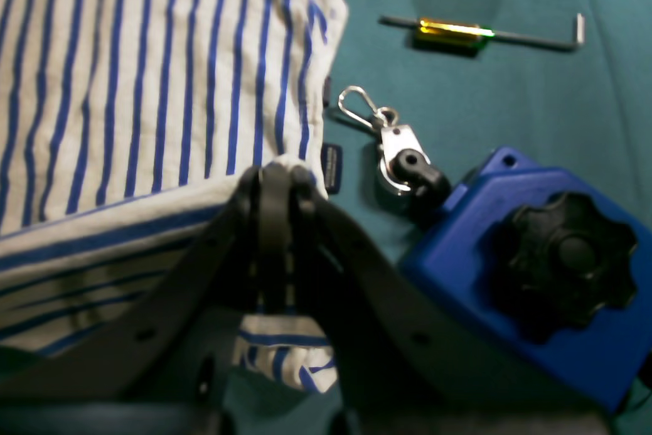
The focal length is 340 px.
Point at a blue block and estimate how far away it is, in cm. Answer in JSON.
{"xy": [594, 355], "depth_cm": 17.0}
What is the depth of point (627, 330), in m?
0.172
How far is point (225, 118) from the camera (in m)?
0.232
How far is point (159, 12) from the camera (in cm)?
24.4
